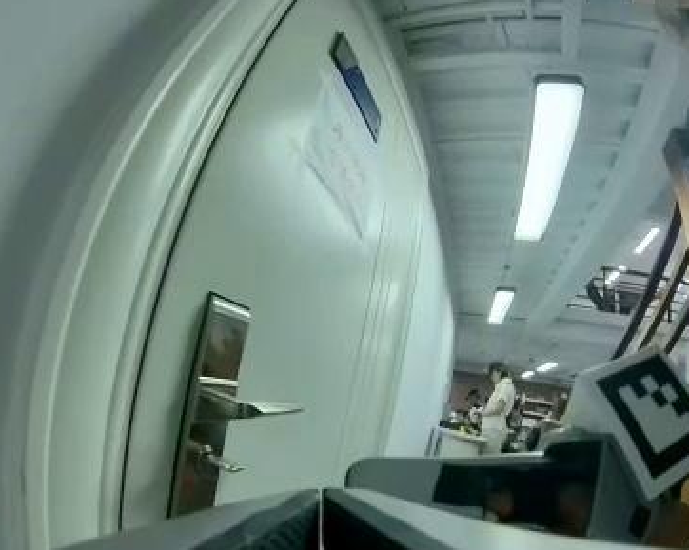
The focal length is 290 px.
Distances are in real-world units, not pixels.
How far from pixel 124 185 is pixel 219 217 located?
0.424 feet

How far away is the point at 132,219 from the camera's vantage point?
231 mm

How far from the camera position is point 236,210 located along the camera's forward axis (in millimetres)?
368

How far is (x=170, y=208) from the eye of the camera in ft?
0.912

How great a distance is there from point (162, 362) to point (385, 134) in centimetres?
89.1

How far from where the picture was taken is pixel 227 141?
354 mm

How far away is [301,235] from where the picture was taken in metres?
0.502

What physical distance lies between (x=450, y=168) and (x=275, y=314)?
192.4cm

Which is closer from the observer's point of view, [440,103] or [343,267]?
[343,267]

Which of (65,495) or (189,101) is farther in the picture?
(189,101)

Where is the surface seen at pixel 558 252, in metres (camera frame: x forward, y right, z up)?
(2.490, 2.025, 0.310)

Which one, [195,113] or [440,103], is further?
[440,103]

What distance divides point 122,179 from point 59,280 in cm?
10.4

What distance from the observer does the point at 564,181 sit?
5.760 feet

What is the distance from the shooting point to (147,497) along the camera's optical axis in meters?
0.205

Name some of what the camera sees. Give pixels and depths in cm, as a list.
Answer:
- small key (212,459): 28.4 cm

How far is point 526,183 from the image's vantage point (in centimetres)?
146.0

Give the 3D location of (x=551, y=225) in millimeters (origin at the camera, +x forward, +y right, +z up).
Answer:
(2194, 1694, 482)
